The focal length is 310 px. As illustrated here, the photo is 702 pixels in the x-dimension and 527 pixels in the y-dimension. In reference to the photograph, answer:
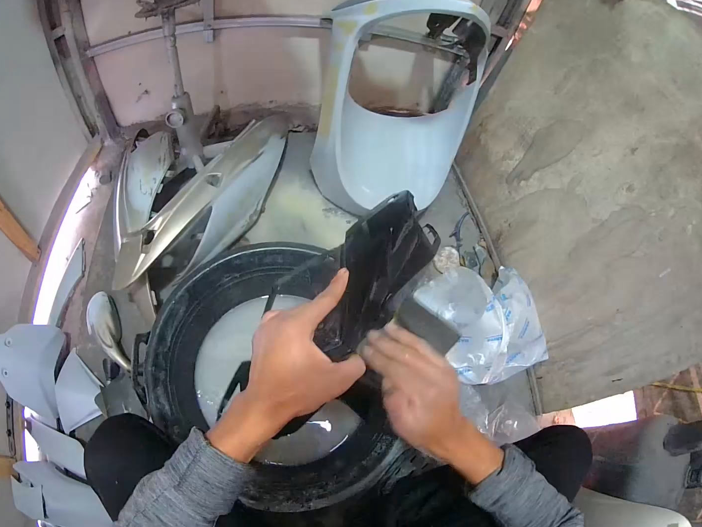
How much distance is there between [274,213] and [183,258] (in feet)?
0.941

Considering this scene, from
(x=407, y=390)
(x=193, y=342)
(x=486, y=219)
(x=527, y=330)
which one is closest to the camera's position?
(x=407, y=390)

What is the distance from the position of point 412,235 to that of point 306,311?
168 millimetres

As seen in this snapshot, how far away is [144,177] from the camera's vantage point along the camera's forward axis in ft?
2.059

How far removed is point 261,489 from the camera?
360 mm

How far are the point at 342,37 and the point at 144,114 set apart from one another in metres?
0.790

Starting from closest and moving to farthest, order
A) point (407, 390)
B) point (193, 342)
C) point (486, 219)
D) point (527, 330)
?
point (407, 390)
point (193, 342)
point (527, 330)
point (486, 219)

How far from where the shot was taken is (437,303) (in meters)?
0.721

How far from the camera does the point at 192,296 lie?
19.86 inches

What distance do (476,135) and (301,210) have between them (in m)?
0.660

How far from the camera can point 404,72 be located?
0.946 meters

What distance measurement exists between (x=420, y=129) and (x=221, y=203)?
546mm

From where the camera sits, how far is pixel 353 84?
0.991m

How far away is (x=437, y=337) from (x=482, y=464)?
0.159m

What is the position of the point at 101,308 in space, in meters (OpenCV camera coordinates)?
(-0.600, 0.098, 0.545)

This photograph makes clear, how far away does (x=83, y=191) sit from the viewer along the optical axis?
31.04 inches

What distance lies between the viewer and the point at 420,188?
826mm

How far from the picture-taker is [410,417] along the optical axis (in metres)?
0.255

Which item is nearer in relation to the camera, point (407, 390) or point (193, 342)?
point (407, 390)

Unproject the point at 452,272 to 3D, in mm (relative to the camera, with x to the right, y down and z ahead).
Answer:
(233, 20, 677)

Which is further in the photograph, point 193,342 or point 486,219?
point 486,219

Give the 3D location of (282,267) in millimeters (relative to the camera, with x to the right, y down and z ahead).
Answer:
(-134, 7, 590)
